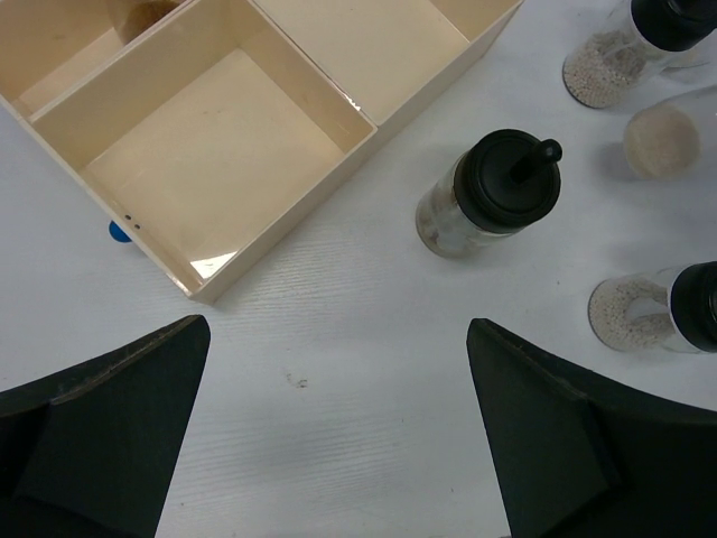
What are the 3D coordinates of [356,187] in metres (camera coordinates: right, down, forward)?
(0.003, -0.073, 0.363)

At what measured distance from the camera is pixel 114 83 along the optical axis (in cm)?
28.9

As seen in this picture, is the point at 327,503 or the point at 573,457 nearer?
the point at 573,457

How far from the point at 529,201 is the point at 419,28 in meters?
0.222

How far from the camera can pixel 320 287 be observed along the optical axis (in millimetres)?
346

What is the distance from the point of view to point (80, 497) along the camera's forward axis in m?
0.083

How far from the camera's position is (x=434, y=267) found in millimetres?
362

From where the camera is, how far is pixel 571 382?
0.087m

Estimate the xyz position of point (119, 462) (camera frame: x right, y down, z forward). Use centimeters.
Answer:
(-5.2, 4.1, 9.6)

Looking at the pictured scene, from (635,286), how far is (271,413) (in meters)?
0.296

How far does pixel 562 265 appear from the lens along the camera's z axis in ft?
1.242

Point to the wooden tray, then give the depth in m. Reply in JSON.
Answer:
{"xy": [225, 135], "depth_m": 0.350}

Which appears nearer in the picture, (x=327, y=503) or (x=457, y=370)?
(x=327, y=503)

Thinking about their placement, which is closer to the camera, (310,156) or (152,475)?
(152,475)

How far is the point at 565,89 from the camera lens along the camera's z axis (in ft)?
1.329

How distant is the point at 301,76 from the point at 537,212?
7.61 inches

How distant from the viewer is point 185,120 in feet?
1.136

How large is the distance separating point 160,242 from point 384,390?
206 millimetres

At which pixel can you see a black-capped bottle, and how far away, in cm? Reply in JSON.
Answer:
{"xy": [504, 185], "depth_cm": 25.9}
